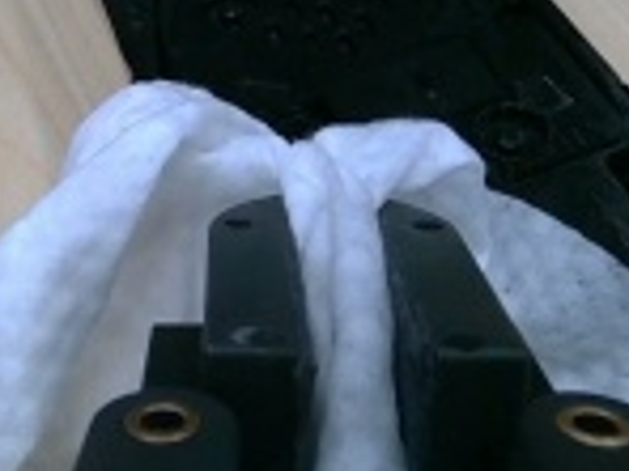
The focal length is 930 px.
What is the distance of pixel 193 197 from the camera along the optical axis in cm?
9.3

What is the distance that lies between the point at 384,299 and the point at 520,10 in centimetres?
8.3

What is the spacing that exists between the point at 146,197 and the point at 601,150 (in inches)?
2.61

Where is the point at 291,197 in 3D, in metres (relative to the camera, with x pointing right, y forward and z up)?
(-0.003, 0.094, 0.004)

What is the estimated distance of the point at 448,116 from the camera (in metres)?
0.143

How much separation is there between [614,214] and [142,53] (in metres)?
0.089

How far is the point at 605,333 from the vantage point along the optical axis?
97 millimetres

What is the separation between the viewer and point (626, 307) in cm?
9.7

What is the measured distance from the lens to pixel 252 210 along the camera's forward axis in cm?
9.3

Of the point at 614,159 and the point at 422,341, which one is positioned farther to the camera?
the point at 614,159

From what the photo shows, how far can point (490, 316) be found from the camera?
76 millimetres

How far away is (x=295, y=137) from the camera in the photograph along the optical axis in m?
0.145

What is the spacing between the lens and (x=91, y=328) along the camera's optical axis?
0.079 meters

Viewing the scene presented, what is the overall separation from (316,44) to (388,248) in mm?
72

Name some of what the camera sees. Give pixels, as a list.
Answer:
- bunched white wipe (184, 260)

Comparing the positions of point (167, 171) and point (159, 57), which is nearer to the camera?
point (167, 171)

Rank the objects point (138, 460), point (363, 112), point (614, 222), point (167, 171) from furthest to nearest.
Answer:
point (363, 112), point (614, 222), point (167, 171), point (138, 460)

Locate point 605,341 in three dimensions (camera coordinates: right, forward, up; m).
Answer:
(0.029, 0.097, -0.011)
